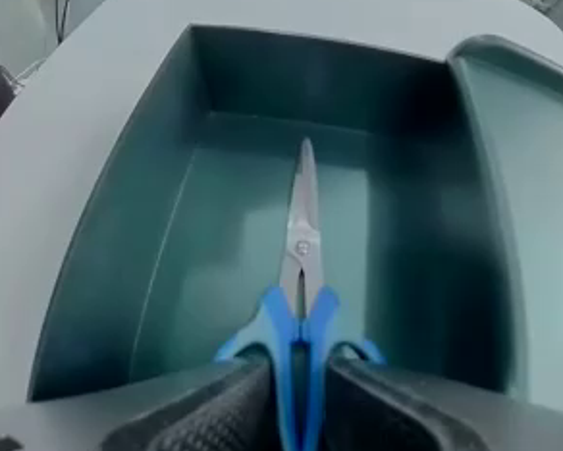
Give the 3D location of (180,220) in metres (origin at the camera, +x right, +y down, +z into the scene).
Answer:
(-0.055, -0.002, 0.155)

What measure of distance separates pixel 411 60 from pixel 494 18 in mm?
296

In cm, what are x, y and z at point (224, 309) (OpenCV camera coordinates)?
(-2.8, 4.1, 14.0)

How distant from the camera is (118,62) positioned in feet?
0.615

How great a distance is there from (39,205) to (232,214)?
0.378 feet

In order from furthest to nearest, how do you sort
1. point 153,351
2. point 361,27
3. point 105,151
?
1. point 361,27
2. point 105,151
3. point 153,351

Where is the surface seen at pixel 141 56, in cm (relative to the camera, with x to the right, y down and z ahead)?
(-10.8, -12.7, 19.0)

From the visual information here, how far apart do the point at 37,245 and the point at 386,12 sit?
0.343 m

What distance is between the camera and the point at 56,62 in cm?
18.7

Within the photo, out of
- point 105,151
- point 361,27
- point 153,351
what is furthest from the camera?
point 361,27

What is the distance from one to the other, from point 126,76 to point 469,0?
41.7 centimetres

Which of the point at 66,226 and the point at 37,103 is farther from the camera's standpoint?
the point at 37,103

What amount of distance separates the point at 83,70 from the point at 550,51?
535mm

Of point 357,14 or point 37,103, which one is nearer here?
point 37,103

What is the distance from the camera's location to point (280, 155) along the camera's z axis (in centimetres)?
17.0

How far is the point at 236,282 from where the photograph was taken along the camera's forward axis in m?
0.145

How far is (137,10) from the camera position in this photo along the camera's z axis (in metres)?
0.217

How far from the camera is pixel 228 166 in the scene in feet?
0.544

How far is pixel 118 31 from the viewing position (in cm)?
20.3

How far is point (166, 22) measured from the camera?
0.686 feet

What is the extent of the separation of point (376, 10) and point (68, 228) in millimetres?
316

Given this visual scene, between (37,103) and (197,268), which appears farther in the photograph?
(37,103)

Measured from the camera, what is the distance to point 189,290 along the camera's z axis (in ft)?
0.465
